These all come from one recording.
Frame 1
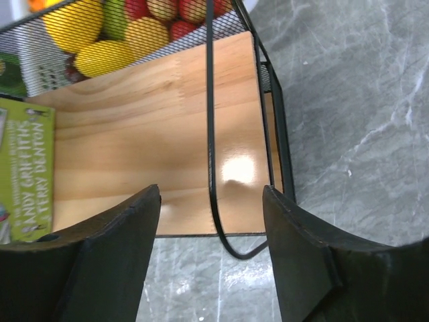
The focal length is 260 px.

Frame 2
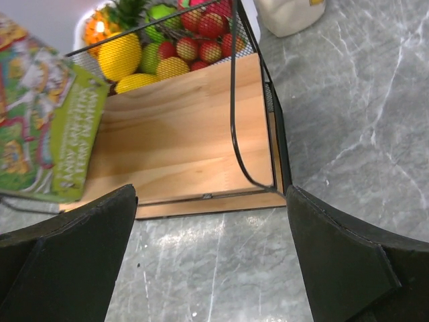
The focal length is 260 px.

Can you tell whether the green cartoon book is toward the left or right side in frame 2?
left

